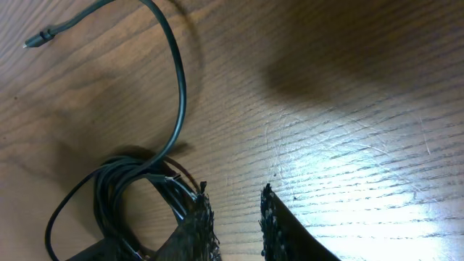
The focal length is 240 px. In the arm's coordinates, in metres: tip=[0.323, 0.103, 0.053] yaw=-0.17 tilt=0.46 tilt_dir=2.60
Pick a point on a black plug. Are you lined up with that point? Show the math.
Black plug: at (44, 36)
Going straight down, the gripper lands at: (272, 159)
Gap right in the image ≈ -0.206 m
Gap up in the image ≈ 0.083 m
Image right, in the arm's axes = (cos(yaw), sin(yaw)) = (cos(-0.17), sin(-0.17)) = (0.986, -0.169)
Image up, in the arm's axes = (-sin(yaw), cos(yaw)) = (0.169, 0.986)
Move = gap right × image right + gap up × image up = -0.206 × (0.986, -0.169) + 0.083 × (0.169, 0.986) = (-0.189, 0.117) m
New position = tip + move = (0.323, 0.103) + (-0.189, 0.117) = (0.134, 0.220) m
Length of the move = √((-0.189)² + 0.117²) = 0.222 m
Lined up (within 0.02 m)? 0.222 ≥ 0.02, so no
